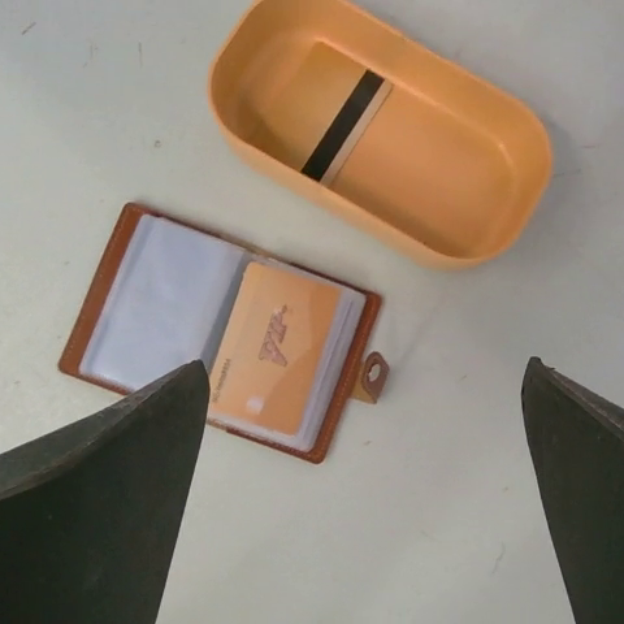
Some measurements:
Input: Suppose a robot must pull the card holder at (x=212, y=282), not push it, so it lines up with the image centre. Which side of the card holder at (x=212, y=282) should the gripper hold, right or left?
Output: Right
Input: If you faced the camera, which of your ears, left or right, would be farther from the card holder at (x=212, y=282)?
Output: Left
